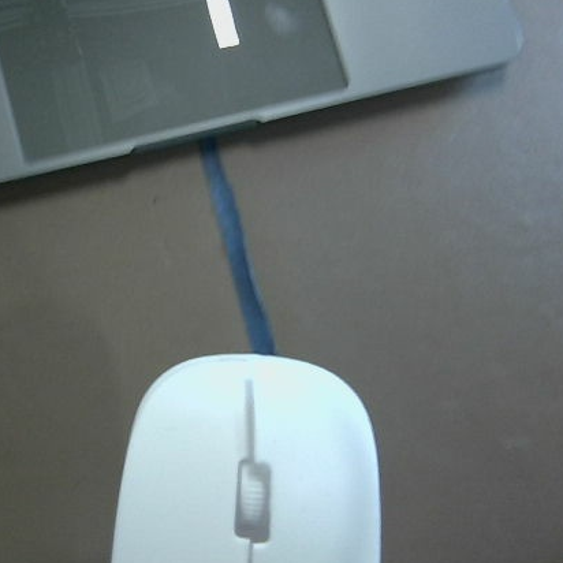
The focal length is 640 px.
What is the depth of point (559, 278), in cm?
27.6
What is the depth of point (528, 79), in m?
0.29
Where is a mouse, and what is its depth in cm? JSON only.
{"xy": [248, 513], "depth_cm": 12.0}
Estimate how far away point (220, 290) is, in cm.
25.5
